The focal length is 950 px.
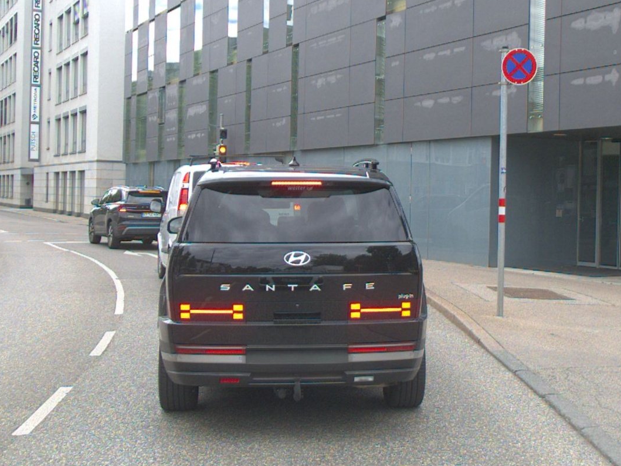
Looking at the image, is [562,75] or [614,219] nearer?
[562,75]

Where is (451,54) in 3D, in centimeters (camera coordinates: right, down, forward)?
(329, -398, 2188)

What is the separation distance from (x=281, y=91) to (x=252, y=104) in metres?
2.82

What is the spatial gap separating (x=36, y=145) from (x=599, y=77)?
2383 inches

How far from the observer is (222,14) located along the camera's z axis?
118 feet

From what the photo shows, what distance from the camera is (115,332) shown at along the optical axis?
10.6 metres

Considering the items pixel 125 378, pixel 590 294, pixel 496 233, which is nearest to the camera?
pixel 125 378

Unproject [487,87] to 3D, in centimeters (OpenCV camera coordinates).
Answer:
(387, -304, 2057)

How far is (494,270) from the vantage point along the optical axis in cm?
1908

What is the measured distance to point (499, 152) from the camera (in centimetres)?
2079

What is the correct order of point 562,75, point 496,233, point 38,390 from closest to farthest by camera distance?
1. point 38,390
2. point 562,75
3. point 496,233

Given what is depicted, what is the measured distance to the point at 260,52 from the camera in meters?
32.6

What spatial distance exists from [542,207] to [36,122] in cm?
5745

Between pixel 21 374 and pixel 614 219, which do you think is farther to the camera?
pixel 614 219

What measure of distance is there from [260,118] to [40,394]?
84.0 feet

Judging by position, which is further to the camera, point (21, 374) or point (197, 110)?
point (197, 110)

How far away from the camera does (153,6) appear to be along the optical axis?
4494cm

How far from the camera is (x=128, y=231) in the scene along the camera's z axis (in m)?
25.2

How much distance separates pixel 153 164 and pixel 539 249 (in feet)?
90.6

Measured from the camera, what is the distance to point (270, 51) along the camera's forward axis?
31770 millimetres

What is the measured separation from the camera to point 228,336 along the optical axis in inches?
237

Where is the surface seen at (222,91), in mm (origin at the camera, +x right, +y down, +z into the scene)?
(-3354, -5126, 36020)

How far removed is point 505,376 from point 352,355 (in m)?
2.51
